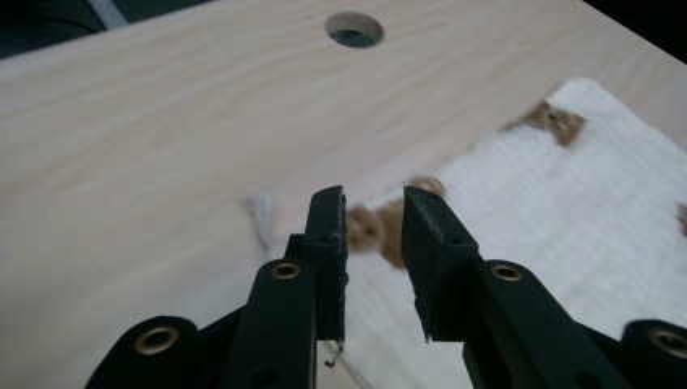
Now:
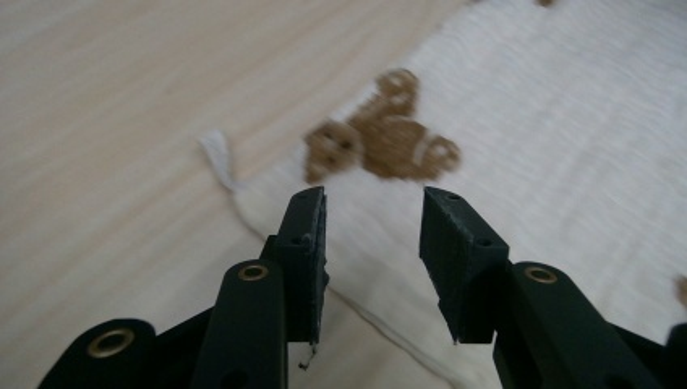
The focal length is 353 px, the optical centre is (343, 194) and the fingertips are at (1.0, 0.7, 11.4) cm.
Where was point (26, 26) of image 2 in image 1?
[116, 115]
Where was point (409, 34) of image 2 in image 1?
[445, 150]
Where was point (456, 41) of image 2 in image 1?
[483, 163]
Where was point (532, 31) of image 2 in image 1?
[548, 167]
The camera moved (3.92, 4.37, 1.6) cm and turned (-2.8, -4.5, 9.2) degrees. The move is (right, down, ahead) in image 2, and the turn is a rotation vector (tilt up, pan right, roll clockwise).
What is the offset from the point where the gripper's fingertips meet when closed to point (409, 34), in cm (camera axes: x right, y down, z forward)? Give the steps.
Same point in image 1: (445, 150)
Lens distortion: small
With the camera's turn undone = (445, 150) rotated by (2.8, 4.5, -9.2) degrees = (467, 112)
Shift in y = 112 - 34 = 78 px
Pixels from centre = 112 - 194 = -82 px
Depth = (focal length * move down - pixels from centre * move ahead) / shift = (353 * 4.37 - (-82) * 1.6) / 78 = (1542.61 - (-131.2)) / 78 = 1673.81 / 78 = 21.5 cm
Right of the camera = (x - centre x) * depth / focal length = (409 - 343) * 21.5 / 353 = 4.0 cm
Down from the camera = (y - centre y) * depth / focal length = (34 - 194) * 21.5 / 353 = -9.7 cm
Offset = (right, down, depth) - fingertips = (4.0, -9.7, 21.5) - (1.0, 0.7, 11.4) = (3.0, -10.4, 10.1) cm
Between the fingers? no
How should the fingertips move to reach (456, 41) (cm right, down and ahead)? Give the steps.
Same point in image 1: (483, 163)
Lens distortion: small
With the camera's turn undone = (483, 163) rotated by (2.8, 4.5, -9.2) degrees = (509, 119)
Shift in y = 119 - 41 = 78 px
Pixels from centre = 119 - 194 = -75 px
Depth = (focal length * move down - pixels from centre * move ahead) / shift = (353 * 4.37 - (-75) * 1.6) / 78 = (1542.61 - (-120)) / 78 = 1662.61 / 78 = 21.3 cm
Right of the camera = (x - centre x) * depth / focal length = (456 - 343) * 21.3 / 353 = 6.8 cm
Down from the camera = (y - centre y) * depth / focal length = (41 - 194) * 21.3 / 353 = -9.2 cm
Offset = (right, down, depth) - fingertips = (6.8, -9.2, 21.3) - (1.0, 0.7, 11.4) = (5.8, -9.9, 9.9) cm
Between the fingers? no
